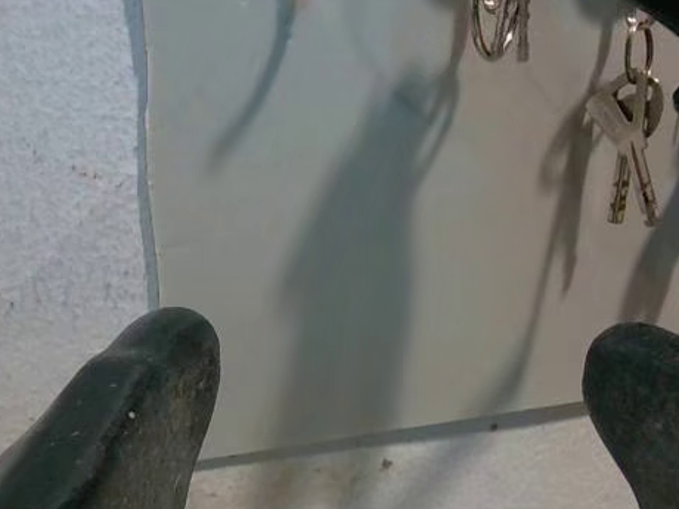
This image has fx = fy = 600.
Looking at the surface at (424,281) and the surface at (306,68), what sits nearer the lens is the surface at (306,68).
Looking at the surface at (470,67) and the surface at (139,438), what sits nearer the lens is the surface at (139,438).
Looking at the surface at (231,109) and the surface at (632,449), what sits nearer the lens is the surface at (632,449).
By my estimate, the surface at (443,14) is 20.5 cm from the camera.
